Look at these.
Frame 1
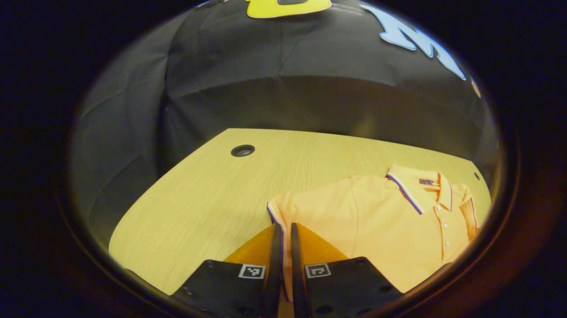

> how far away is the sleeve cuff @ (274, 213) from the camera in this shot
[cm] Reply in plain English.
The sleeve cuff @ (274, 213) is at a depth of 14.8 cm.
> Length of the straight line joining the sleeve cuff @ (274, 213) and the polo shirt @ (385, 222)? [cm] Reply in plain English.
In the real scene, the sleeve cuff @ (274, 213) and the polo shirt @ (385, 222) are separated by 13.8 cm, point to point.
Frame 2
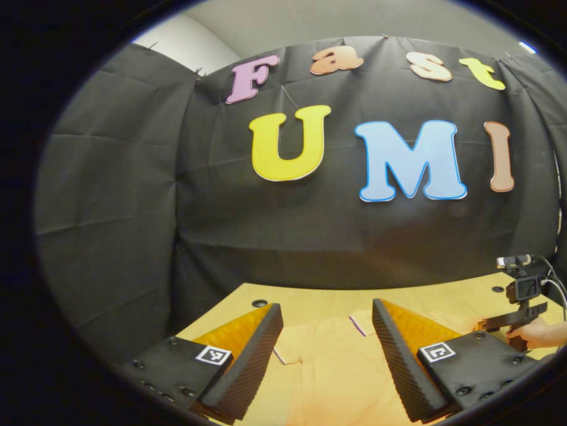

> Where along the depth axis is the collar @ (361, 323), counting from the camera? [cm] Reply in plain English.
Looking through the camera, the collar @ (361, 323) is about 43.0 cm away.
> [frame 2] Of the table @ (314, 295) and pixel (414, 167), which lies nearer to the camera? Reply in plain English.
Between the table @ (314, 295) and pixel (414, 167), the one closer to the camera is pixel (414, 167).
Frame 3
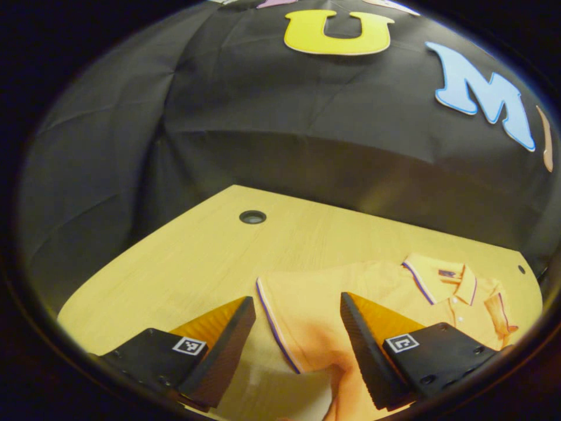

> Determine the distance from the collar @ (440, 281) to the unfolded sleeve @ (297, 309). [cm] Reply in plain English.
The real-world distance between the collar @ (440, 281) and the unfolded sleeve @ (297, 309) is approximately 24.0 cm.
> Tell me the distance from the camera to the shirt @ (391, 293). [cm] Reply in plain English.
The distance from the camera to the shirt @ (391, 293) is 20.0 cm.
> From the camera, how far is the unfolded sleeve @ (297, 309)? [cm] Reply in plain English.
The unfolded sleeve @ (297, 309) lies at roughly 18.6 cm from the camera.
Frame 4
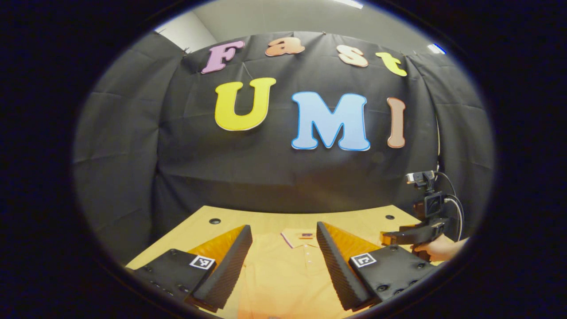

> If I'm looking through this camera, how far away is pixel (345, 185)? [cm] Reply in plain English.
Pixel (345, 185) lies at roughly 64.9 cm from the camera.
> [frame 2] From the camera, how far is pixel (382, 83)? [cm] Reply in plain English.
The distance from the camera to pixel (382, 83) is 54.8 cm.
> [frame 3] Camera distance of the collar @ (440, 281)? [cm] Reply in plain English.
The scene depth at the collar @ (440, 281) is 19.9 cm.
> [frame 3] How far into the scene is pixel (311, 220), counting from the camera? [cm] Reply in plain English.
Seen from the camera, pixel (311, 220) lies at a depth of 38.2 cm.
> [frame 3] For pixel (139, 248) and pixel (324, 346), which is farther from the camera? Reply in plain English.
Comparing how far pixel (139, 248) and pixel (324, 346) are from the camera, the farther is pixel (139, 248).
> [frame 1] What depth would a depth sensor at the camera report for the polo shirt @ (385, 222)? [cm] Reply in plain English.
Seen from the camera, the polo shirt @ (385, 222) lies at a depth of 12.8 cm.
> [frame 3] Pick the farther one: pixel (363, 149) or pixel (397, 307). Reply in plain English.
Depth comparison of pixel (363, 149) and pixel (397, 307): the farther is pixel (363, 149).
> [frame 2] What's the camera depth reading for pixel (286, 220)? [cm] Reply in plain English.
The camera sees pixel (286, 220) at a depth of 73.2 cm.
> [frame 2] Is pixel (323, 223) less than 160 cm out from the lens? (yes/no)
yes
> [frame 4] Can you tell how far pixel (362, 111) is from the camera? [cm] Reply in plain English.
The camera is separated from pixel (362, 111) by 58.9 cm.
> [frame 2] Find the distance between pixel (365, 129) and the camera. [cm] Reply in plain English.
Looking through the camera, pixel (365, 129) is about 59.2 cm away.
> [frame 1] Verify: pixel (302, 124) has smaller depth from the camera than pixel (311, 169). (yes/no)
no
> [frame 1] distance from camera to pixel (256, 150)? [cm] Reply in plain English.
The image puts pixel (256, 150) at a depth of 30.5 cm.
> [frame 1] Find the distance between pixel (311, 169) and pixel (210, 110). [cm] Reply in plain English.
Between pixel (311, 169) and pixel (210, 110), the distance is 45.6 cm.
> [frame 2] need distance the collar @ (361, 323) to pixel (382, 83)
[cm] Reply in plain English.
A string stretched from the collar @ (361, 323) to pixel (382, 83) would measure 96.2 cm.
